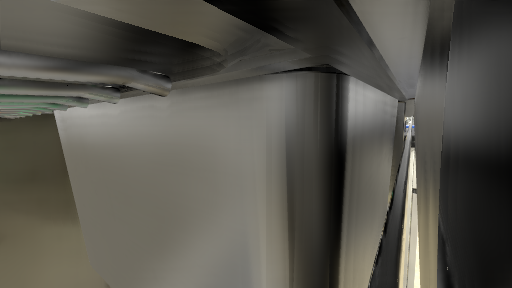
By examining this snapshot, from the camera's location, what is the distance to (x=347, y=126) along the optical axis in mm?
131

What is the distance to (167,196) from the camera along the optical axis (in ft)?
0.60

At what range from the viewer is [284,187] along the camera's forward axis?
0.12 m

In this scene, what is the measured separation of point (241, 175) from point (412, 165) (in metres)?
0.67

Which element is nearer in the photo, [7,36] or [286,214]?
[7,36]

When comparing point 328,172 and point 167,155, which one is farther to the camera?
point 167,155

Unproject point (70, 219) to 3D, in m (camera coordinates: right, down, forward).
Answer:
(-0.421, 0.171, 0.486)

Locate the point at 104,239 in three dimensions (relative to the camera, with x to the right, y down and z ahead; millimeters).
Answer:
(-219, 138, 309)

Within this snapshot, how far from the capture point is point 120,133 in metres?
0.21

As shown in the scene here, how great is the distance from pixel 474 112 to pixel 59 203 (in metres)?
0.65

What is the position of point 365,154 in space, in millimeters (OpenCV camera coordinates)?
(98, 9, 192)

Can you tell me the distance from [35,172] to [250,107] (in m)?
0.56

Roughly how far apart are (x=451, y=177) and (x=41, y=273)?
0.69m

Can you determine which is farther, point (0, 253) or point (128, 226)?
point (0, 253)

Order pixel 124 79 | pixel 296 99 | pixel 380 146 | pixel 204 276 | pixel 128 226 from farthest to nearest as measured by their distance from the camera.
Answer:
1. pixel 380 146
2. pixel 128 226
3. pixel 204 276
4. pixel 296 99
5. pixel 124 79

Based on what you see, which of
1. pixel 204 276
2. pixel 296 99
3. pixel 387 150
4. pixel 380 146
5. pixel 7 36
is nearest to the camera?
pixel 7 36

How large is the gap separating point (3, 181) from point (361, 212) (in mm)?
609

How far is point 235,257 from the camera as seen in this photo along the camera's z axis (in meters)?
0.14

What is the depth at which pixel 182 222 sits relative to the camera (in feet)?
0.57

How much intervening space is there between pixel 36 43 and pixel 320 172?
4.68 inches

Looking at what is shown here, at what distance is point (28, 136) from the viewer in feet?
1.40

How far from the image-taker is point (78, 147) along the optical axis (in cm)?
30.4

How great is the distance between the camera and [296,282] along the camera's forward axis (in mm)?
132
